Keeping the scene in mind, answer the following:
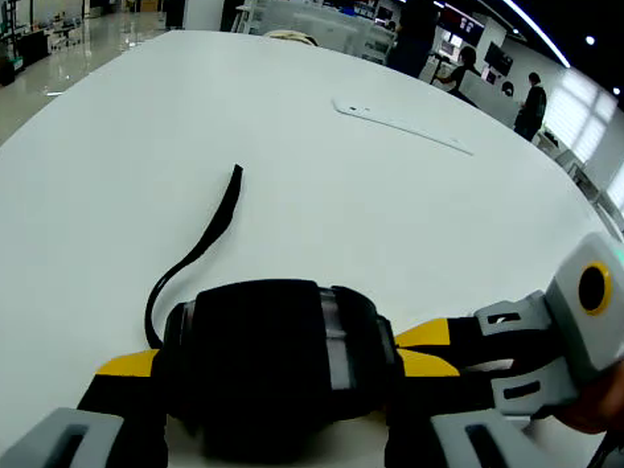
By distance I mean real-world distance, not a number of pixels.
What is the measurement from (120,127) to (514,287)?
467 millimetres

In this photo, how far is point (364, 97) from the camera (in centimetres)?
49.0

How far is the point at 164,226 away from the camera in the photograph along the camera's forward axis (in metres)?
0.174

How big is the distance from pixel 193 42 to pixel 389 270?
71.9 centimetres

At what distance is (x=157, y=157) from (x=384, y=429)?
272mm

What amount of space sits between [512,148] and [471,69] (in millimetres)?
2477

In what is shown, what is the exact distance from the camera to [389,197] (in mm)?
273

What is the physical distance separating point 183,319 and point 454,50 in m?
3.975

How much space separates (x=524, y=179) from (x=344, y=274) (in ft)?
2.079

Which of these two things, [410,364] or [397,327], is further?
[397,327]

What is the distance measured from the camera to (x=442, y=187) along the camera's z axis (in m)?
0.328

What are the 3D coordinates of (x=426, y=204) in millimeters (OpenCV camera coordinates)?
(126, -32, 287)

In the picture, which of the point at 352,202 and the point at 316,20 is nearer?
the point at 352,202

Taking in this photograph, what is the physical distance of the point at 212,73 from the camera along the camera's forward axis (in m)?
0.396

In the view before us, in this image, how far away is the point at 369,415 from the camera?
0.130 metres

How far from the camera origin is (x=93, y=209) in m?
0.163

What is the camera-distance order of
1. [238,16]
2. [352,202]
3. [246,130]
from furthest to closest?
[238,16]
[246,130]
[352,202]

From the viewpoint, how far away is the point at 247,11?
7.644 feet

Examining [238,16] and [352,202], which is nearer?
[352,202]

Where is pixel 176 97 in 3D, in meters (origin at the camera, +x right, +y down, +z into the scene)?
(-0.178, -0.184, 0.307)

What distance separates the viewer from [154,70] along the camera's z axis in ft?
1.196

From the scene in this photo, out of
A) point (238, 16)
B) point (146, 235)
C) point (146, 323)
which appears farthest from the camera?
point (238, 16)

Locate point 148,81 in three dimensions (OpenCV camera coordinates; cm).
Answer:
(-25.0, -23.9, 33.0)
